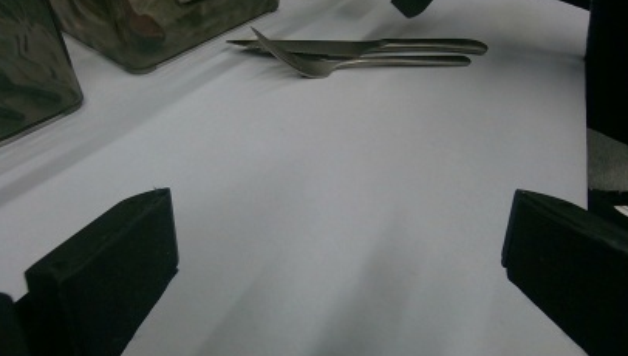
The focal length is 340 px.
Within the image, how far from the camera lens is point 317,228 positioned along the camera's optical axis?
15.2 cm

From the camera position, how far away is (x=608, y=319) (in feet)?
0.204

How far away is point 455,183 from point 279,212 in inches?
3.96

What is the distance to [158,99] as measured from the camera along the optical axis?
0.188 meters

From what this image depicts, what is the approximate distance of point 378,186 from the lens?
17.5cm

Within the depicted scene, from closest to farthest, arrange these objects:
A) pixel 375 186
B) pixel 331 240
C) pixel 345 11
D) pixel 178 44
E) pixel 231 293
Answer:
pixel 231 293 → pixel 331 240 → pixel 375 186 → pixel 178 44 → pixel 345 11

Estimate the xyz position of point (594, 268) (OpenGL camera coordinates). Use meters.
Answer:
(0.053, -0.017, -0.064)

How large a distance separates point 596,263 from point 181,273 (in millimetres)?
123

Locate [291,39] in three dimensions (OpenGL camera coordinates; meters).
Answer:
(-0.017, 0.107, -0.259)

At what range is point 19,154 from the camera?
0.149 m

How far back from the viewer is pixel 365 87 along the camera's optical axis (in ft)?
0.763

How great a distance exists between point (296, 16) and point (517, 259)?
26.6 centimetres

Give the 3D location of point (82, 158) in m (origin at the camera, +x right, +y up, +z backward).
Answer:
(-0.108, 0.009, -0.153)

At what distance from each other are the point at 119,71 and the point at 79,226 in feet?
0.356

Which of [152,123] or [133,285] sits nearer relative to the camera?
[133,285]

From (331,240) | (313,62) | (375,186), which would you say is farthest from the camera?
(313,62)

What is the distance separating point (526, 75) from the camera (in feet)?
0.954

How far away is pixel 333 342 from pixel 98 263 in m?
0.088

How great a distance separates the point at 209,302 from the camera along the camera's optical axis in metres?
0.122

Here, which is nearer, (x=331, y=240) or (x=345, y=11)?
(x=331, y=240)

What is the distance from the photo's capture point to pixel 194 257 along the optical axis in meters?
0.132

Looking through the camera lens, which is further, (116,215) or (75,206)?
(75,206)

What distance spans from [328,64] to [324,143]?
0.079 metres
